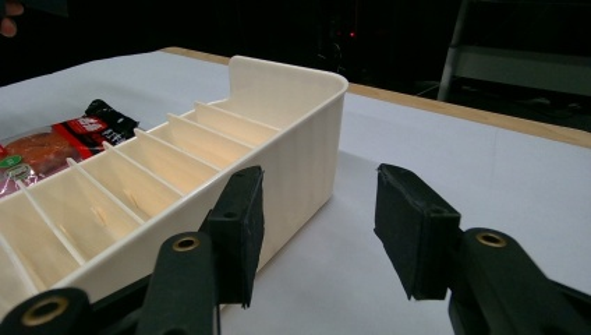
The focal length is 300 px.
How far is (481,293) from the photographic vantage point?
5.7 centimetres

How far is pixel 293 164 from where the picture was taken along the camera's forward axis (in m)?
0.169

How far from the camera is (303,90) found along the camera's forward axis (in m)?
0.221

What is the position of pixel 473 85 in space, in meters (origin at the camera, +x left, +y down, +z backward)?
(-0.968, -0.442, -1.636)

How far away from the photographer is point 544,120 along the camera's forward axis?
1.483 m

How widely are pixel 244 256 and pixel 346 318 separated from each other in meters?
0.120

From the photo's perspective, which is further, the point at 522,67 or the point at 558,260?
the point at 522,67

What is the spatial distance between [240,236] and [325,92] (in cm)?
15.8

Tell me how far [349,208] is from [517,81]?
4.770 feet

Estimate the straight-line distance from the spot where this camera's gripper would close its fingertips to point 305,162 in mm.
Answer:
70

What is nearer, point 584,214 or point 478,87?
point 584,214

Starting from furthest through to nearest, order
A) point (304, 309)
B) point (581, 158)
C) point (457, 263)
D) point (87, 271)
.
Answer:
1. point (581, 158)
2. point (304, 309)
3. point (87, 271)
4. point (457, 263)

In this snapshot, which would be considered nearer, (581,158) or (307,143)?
(307,143)

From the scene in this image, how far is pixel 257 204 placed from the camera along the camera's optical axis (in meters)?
0.086

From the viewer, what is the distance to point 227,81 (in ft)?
1.503

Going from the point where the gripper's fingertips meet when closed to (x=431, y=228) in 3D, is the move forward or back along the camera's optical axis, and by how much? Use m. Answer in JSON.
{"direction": "back", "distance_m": 0.043}

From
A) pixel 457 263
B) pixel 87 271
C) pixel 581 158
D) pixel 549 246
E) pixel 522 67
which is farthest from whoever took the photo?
pixel 522 67

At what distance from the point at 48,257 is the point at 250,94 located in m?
0.180

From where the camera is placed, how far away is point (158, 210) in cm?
20.5

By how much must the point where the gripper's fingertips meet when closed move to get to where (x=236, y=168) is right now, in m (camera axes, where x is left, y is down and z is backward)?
(0.031, -0.006, -0.002)

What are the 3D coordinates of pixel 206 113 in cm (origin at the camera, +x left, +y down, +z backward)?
(7.2, -4.4, -24.9)

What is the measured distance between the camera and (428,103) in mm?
392

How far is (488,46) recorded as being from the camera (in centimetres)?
132.0

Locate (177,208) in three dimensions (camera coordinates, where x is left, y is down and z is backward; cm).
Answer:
(4.4, 1.5, -11.2)

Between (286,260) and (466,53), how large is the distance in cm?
148.3

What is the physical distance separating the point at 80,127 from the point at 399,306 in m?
0.361

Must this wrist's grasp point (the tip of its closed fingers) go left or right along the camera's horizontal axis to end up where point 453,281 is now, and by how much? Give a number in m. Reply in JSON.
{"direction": "right", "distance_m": 0.028}
